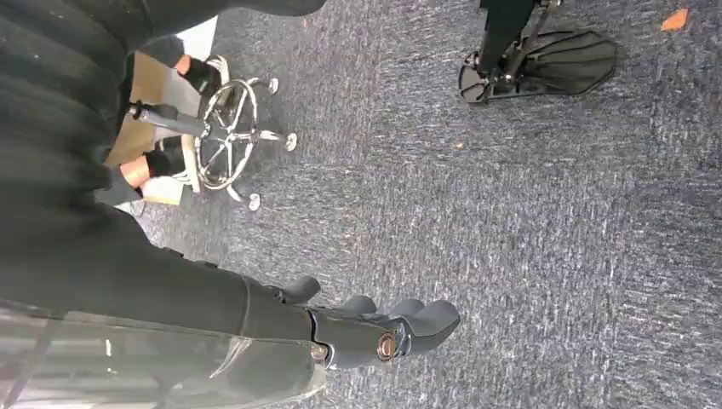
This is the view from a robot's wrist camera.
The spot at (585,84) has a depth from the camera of 27 inches.
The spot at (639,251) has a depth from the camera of 24 inches.
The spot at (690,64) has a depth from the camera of 24 inches.
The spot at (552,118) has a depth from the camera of 28 inches.
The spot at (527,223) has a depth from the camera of 28 inches.
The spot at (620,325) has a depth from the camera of 24 inches.
